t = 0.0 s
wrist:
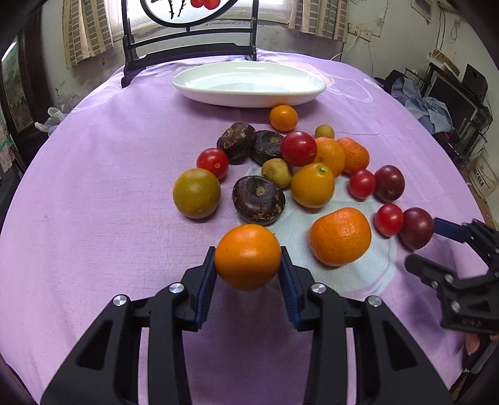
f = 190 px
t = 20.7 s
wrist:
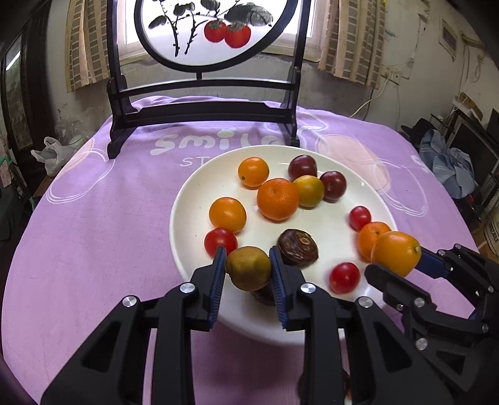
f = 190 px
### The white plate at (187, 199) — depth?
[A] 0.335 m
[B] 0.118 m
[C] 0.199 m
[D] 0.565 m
[C]

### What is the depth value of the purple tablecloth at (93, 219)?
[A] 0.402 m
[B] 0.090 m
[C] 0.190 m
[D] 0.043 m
[C]

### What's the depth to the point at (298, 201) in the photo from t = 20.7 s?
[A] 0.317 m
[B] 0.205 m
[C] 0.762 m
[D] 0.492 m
[B]

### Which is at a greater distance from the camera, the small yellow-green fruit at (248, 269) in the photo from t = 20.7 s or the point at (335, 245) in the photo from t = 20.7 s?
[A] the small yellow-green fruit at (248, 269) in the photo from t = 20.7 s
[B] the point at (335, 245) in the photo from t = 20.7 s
[B]

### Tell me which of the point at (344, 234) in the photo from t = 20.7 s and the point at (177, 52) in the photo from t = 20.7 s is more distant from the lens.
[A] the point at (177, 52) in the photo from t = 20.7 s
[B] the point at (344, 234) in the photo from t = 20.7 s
[A]

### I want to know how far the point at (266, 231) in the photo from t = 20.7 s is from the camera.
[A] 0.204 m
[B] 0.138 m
[A]

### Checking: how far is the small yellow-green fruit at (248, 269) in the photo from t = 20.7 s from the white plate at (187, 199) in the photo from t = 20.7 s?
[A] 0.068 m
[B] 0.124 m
[B]

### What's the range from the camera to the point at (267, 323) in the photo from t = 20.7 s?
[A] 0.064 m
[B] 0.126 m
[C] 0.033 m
[B]

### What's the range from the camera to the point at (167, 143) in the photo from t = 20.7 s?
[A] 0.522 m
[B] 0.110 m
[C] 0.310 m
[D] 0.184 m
[C]

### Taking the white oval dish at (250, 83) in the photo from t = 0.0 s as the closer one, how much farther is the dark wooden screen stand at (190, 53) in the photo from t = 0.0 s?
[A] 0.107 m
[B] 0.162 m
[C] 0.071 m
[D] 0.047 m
[C]

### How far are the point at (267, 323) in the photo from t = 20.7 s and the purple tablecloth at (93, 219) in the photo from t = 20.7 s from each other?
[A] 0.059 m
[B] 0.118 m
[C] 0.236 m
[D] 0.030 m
[C]

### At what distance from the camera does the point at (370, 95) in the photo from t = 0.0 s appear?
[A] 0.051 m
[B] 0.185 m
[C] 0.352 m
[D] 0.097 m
[C]

